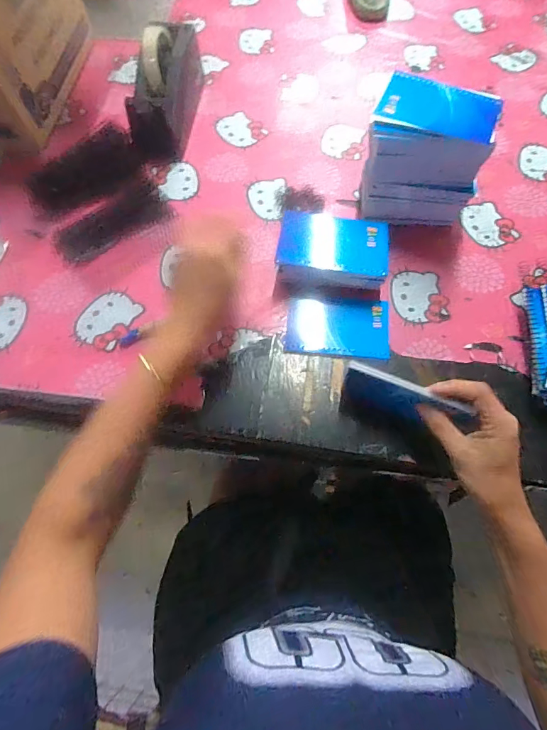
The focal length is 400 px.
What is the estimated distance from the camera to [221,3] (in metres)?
0.753

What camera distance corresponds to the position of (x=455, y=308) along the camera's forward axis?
51.6 centimetres

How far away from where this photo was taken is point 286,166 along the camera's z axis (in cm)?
60.3

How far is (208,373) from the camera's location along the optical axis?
494mm

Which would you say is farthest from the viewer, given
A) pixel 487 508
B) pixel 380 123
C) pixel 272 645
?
pixel 380 123

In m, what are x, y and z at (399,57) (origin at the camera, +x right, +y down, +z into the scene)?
(0.240, -0.584, 0.685)

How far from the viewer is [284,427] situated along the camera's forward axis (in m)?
0.476

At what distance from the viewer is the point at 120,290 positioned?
1.773 ft

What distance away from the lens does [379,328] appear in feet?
1.653

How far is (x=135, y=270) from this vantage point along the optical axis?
1.792 ft

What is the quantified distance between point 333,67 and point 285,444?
0.682 m

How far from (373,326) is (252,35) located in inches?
25.77

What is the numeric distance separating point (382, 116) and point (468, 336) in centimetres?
29.0

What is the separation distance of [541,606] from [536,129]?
2.250ft

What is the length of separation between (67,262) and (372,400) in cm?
45.7

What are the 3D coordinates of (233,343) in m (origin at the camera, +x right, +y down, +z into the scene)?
(-0.050, -0.031, 0.508)

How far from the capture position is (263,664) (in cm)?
26.7

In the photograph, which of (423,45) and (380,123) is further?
(423,45)

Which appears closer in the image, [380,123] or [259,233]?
[380,123]

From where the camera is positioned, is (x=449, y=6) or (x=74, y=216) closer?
(x=74, y=216)

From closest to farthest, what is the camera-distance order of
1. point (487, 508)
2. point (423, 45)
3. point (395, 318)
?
point (487, 508), point (395, 318), point (423, 45)

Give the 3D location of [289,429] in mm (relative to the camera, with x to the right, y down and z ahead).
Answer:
(20, 72, 476)

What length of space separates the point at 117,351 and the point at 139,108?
347mm
